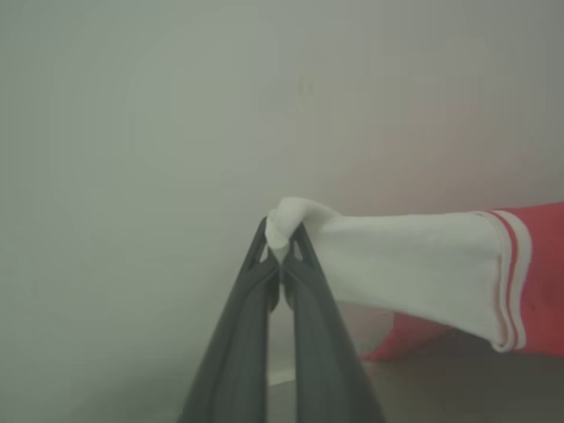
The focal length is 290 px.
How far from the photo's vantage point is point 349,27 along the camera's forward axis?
27.1 centimetres

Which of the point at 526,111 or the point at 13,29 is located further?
the point at 526,111

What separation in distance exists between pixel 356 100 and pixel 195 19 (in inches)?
7.02

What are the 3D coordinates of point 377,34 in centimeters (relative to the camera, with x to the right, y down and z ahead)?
(9.6, -17.8, 27.4)

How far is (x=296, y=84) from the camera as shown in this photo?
0.293 meters

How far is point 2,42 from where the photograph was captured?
267 millimetres

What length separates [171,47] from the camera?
27.5 cm

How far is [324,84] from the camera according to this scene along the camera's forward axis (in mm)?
293

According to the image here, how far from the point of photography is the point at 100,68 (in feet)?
0.922

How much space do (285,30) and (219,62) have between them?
7.3 cm

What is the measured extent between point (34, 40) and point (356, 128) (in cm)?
33.7

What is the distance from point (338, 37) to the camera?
0.274 metres

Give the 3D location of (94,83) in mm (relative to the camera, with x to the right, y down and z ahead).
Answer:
(-190, -131, 286)

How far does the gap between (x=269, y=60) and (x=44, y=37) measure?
221mm

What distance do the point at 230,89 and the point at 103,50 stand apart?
12.7 cm

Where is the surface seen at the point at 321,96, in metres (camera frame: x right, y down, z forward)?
(0.041, -0.123, 0.298)

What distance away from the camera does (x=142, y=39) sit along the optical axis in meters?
0.272

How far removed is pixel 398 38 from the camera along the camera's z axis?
275 mm

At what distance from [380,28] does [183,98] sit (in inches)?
8.39
